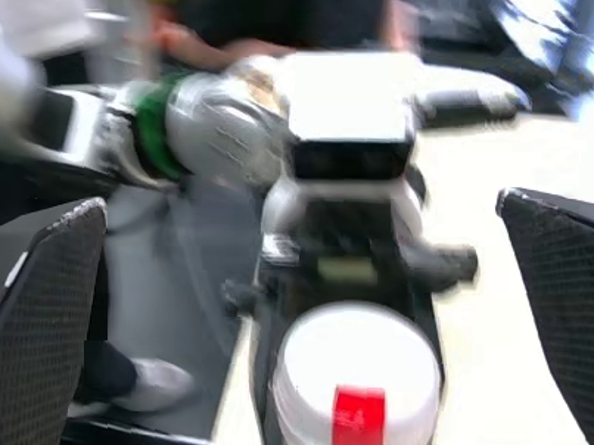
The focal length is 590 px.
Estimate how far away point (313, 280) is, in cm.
19.2
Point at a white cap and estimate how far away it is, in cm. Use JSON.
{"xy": [348, 352], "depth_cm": 13.4}
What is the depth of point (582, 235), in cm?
8.0
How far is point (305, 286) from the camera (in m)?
0.190
